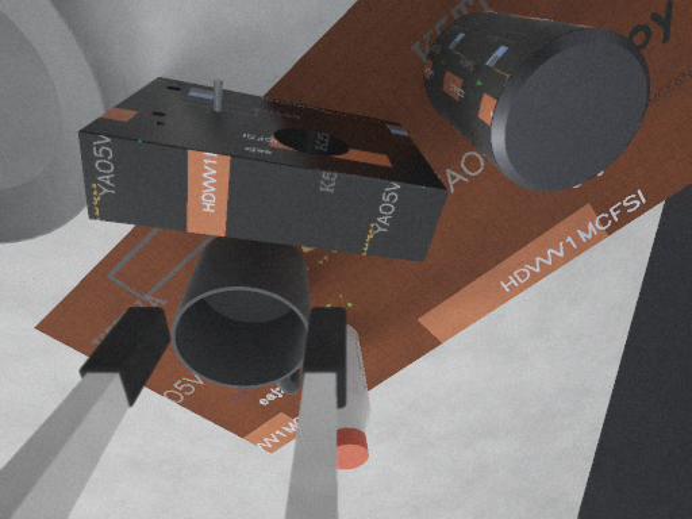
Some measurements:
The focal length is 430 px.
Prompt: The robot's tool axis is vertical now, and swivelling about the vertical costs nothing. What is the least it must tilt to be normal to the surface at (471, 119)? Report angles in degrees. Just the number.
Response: 90

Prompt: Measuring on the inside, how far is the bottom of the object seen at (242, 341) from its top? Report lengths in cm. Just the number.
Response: 6.7

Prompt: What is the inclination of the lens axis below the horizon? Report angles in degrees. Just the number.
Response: 57

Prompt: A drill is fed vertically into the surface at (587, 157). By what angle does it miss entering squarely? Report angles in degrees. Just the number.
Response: 0

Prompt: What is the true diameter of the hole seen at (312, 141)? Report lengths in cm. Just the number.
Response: 3.9

